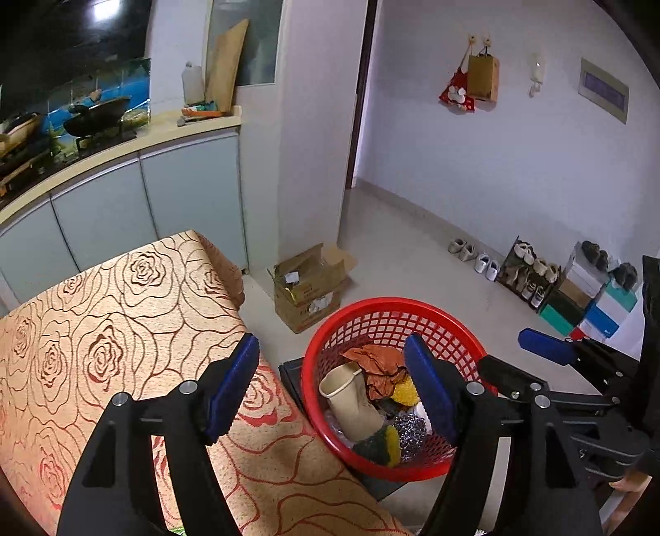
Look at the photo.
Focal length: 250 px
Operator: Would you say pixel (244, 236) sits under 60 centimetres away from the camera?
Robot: No
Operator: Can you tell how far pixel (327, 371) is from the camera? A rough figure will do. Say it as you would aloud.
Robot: Twenty-eight centimetres
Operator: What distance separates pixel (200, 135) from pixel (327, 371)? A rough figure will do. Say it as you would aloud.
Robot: Eighty-seven centimetres
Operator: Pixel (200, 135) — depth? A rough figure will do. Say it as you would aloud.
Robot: Seventy-two centimetres
